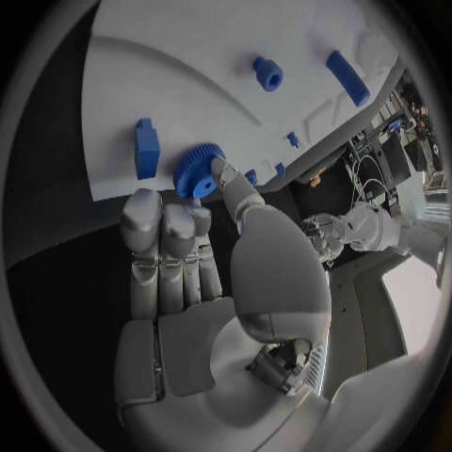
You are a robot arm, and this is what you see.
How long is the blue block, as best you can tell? About 3.1 centimeters
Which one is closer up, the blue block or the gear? The blue block
